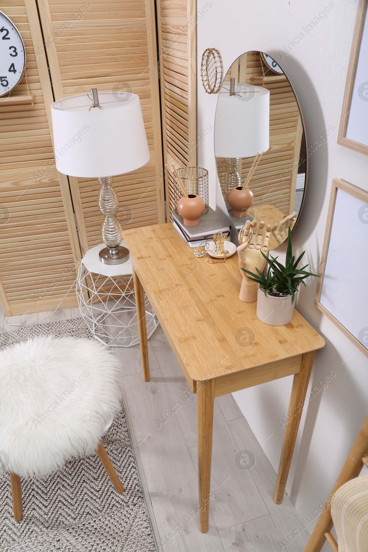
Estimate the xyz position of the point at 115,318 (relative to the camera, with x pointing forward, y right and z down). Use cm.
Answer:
(226, -39, 24)

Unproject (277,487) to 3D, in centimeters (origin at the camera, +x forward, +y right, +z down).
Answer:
(135, 32, 72)

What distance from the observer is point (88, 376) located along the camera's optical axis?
1.31 meters

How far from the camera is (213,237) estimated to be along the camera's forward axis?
1437 millimetres

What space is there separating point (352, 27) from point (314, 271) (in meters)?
0.54

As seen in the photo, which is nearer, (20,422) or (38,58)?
(20,422)

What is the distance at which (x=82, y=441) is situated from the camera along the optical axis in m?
1.18

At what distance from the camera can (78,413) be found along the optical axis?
120 centimetres

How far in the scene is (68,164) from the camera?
1.60m

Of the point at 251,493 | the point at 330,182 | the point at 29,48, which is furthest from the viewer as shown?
the point at 29,48

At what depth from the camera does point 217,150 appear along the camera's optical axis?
1.46 meters

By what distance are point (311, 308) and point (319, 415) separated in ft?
1.03

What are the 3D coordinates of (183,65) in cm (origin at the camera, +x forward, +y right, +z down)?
(166, 0, -87)

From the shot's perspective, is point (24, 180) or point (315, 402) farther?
point (24, 180)

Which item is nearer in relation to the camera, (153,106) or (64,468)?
(64,468)

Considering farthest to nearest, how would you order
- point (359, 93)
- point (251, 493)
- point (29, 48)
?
point (29, 48) → point (251, 493) → point (359, 93)

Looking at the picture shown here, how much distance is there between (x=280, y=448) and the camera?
1.42 metres

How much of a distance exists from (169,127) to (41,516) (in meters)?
1.75

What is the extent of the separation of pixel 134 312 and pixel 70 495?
3.48 feet

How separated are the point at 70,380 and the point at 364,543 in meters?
0.92

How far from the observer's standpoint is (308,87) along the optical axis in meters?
0.93

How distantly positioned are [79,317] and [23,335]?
32 cm

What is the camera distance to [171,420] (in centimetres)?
169
